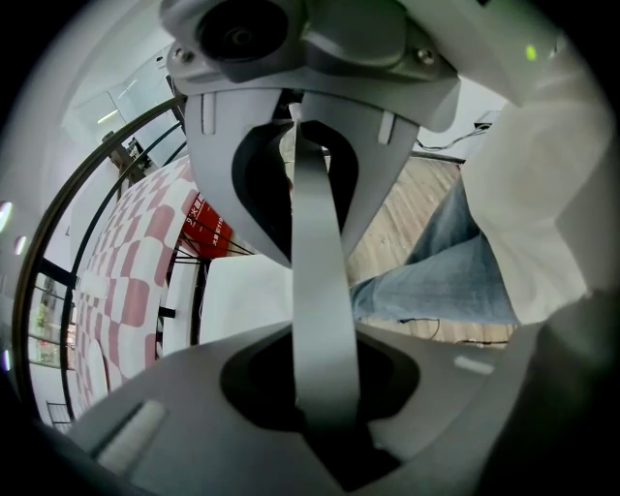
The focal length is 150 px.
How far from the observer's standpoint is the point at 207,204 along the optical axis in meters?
0.800

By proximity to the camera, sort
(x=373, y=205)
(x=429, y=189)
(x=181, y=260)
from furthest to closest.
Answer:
(x=429, y=189), (x=181, y=260), (x=373, y=205)

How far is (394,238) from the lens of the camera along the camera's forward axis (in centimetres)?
95.8

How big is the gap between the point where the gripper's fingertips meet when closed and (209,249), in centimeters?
100.8

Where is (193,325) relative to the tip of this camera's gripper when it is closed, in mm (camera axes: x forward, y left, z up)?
(618, 793, -455)

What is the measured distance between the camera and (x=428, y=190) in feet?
3.841

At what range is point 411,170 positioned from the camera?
4.319 feet

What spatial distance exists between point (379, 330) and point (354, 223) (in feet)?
0.234

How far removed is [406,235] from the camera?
3.151 ft

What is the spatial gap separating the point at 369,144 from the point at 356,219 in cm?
3.6

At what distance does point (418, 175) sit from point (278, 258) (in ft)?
5.967

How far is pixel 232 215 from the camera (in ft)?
0.221

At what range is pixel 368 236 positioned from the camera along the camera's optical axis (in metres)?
0.978

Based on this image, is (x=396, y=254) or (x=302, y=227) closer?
(x=302, y=227)

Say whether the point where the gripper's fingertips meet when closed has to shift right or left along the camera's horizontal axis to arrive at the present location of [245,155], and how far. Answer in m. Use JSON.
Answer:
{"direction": "left", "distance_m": 0.035}

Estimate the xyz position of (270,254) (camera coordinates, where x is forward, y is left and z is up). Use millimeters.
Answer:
(90, 27, -4)

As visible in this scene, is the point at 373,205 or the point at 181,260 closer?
the point at 373,205

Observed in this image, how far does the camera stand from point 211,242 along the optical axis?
0.840m

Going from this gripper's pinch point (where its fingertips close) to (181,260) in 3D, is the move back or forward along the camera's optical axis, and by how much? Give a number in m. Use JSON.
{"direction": "forward", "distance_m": 0.745}

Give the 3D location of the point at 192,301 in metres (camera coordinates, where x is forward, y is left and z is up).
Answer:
(0.772, 0.803, -0.361)

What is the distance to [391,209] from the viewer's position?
42.28 inches

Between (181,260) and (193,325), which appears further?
(181,260)

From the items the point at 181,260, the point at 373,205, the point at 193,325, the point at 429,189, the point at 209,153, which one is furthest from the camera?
the point at 429,189

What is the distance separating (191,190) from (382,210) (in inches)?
45.97

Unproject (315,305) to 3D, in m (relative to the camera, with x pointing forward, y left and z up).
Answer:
(0.054, -0.001, -0.023)

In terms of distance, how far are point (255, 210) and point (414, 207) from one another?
138.2 cm

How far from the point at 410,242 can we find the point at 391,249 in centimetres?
16.8
